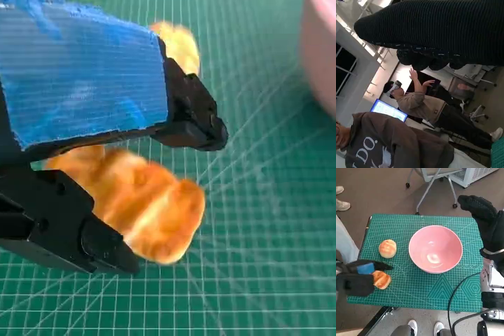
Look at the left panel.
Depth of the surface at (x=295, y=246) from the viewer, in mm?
195
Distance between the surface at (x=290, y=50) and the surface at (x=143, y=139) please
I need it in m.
0.19
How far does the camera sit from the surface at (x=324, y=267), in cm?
19
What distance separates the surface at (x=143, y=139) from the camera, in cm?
24
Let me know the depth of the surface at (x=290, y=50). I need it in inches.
11
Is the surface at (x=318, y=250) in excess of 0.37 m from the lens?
no
